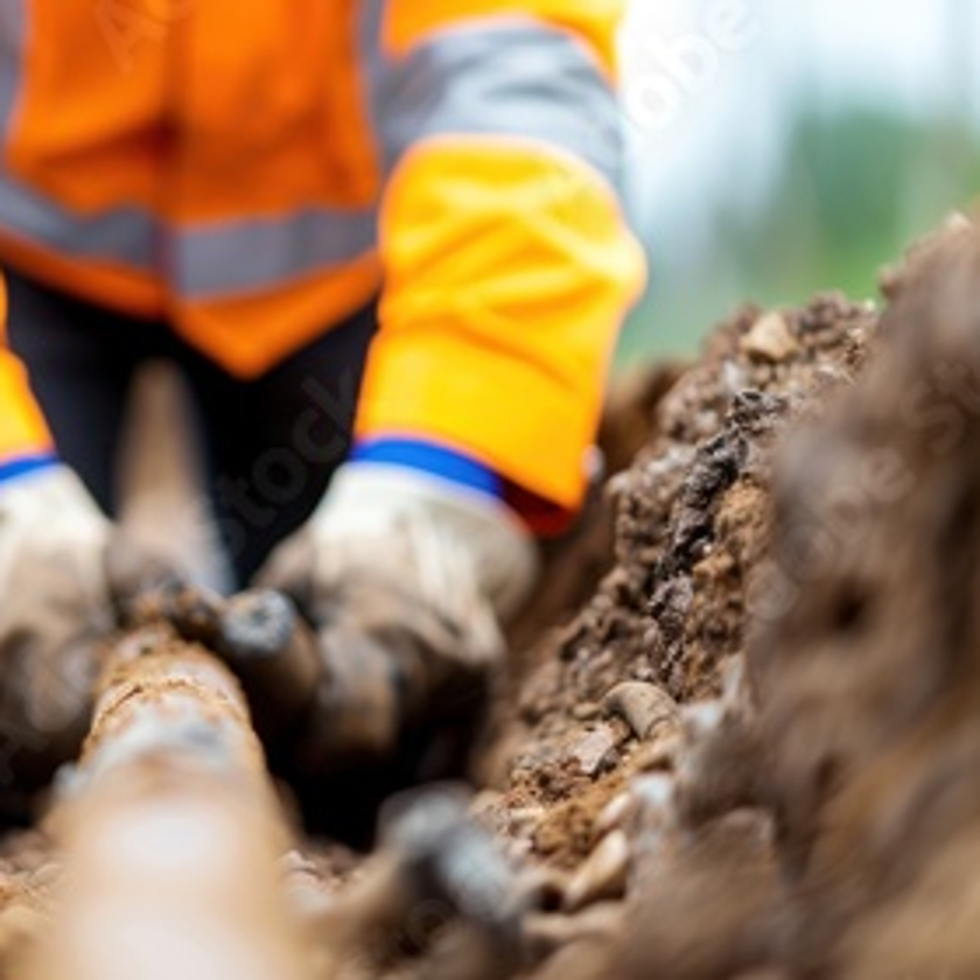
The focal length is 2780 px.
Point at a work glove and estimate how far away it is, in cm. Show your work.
Pixel: (12, 628)
Endpoints: (1, 810), (26, 474)
Size in pixels = √((26 − 1)² + (810 − 474)²) = 337 px
Actual size ≈ 20.0 cm
Depth = focal length × actual size / size in pixels = 2780 × 20.0 / 337 = 165.0 cm
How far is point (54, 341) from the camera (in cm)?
208.4
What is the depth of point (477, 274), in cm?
172.3
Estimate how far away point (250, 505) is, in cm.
218.9
